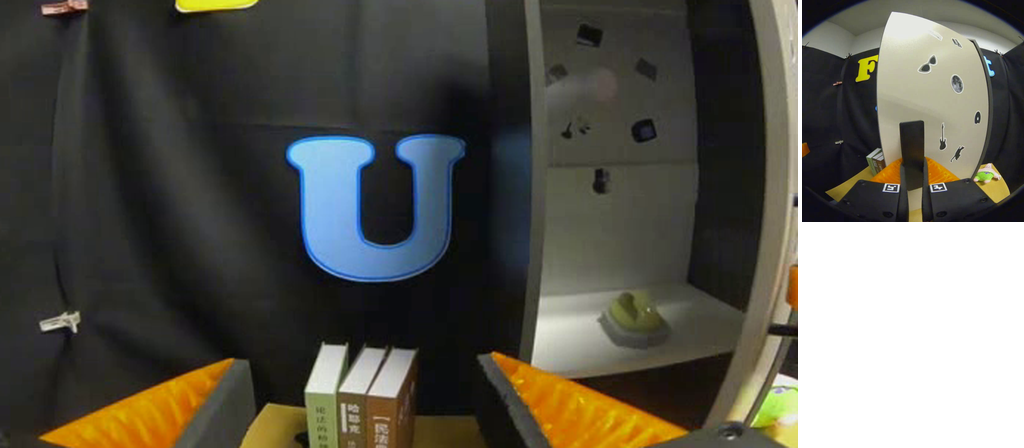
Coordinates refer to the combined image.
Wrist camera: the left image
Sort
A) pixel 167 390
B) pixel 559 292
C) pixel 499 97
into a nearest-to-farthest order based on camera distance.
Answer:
pixel 167 390 < pixel 499 97 < pixel 559 292

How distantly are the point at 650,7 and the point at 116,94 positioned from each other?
40.92 inches

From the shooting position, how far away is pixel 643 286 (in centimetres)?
77.7

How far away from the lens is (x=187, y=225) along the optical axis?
0.83 meters

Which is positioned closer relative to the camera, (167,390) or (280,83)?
(167,390)

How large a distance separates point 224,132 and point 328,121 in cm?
20.5

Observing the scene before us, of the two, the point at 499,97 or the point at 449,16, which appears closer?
the point at 499,97

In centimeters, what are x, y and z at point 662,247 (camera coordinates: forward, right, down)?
(76.3, 47.7, 6.7)

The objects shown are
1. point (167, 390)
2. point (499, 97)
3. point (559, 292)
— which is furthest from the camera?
point (559, 292)

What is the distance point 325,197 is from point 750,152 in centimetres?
74.3

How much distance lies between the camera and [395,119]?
0.86m

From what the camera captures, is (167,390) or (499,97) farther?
(499,97)

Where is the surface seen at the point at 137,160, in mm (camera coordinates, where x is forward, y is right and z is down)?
(792, -499, -122)

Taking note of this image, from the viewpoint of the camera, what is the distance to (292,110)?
845mm

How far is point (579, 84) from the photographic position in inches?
29.07

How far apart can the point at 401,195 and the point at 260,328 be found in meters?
0.42

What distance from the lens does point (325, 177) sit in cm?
87.0

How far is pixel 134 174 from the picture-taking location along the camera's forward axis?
0.80 m

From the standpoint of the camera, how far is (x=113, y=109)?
764mm

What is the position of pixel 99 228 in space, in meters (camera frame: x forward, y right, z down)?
(0.794, -0.580, 0.033)

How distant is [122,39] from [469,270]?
85.8 centimetres

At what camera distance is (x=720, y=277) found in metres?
0.65

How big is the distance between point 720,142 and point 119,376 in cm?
124.9
